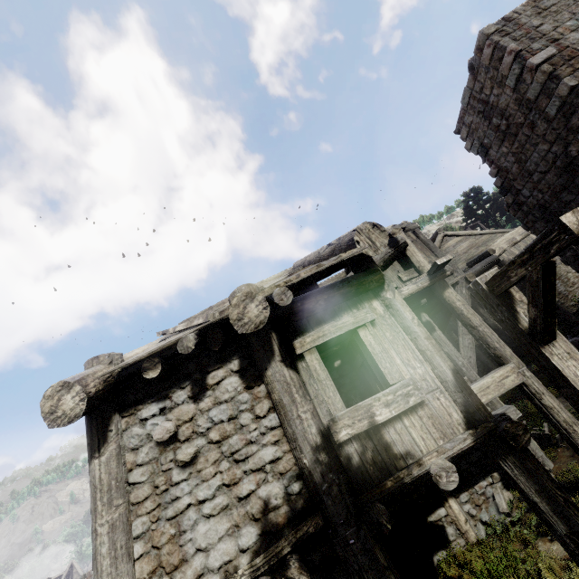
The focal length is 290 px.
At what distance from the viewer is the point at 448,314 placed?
1055 centimetres

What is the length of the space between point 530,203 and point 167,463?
15.3 metres

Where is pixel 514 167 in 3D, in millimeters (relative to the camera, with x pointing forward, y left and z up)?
(11641, -9040, 4893)

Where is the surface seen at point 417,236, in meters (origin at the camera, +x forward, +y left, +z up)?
(10.83, -4.79, 1.98)

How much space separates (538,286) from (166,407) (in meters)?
4.72

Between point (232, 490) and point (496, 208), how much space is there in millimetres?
63354

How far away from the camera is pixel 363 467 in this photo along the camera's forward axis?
3.72 m

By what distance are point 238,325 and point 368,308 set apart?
83.1 inches

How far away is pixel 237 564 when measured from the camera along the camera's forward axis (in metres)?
3.27

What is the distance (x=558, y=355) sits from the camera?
293 centimetres

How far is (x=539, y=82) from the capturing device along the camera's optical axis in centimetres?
888

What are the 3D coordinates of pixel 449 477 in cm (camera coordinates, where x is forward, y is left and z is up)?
(346, -191, -224)

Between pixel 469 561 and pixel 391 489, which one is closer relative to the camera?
pixel 391 489

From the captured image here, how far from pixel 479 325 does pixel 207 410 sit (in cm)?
637

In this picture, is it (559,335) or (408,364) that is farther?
(408,364)

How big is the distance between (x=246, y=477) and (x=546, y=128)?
1325 centimetres

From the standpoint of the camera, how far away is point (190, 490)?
368cm

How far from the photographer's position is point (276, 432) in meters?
3.89

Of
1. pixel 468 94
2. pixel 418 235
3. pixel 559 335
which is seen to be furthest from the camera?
pixel 468 94

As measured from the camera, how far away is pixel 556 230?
2.27 metres

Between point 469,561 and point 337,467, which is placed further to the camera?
point 469,561

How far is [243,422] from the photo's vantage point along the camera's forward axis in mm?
4004

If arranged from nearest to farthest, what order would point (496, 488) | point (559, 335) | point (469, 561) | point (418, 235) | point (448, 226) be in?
point (559, 335) < point (469, 561) < point (496, 488) < point (418, 235) < point (448, 226)
